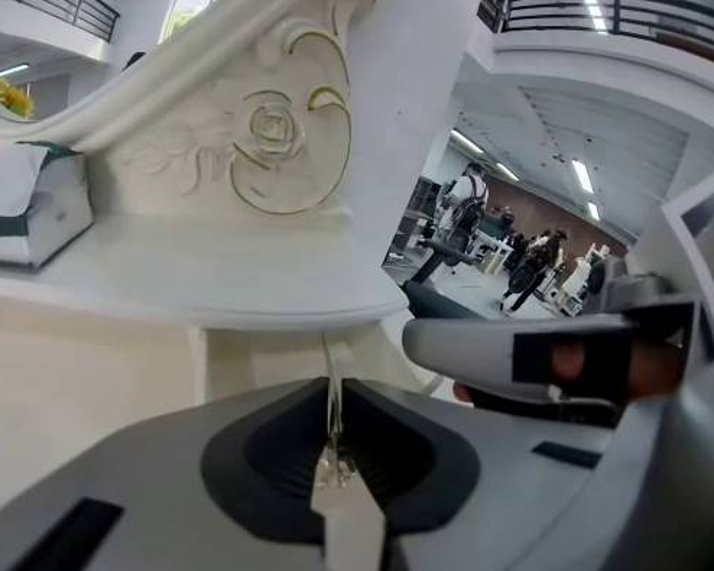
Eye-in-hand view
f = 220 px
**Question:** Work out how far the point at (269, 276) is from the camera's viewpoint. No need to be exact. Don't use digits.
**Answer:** One hundred fifty-three millimetres

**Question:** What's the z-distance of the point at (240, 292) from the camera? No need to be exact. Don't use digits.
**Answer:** One hundred twenty-eight millimetres

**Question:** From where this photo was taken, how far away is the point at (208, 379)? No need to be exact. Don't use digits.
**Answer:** Ninety-eight millimetres

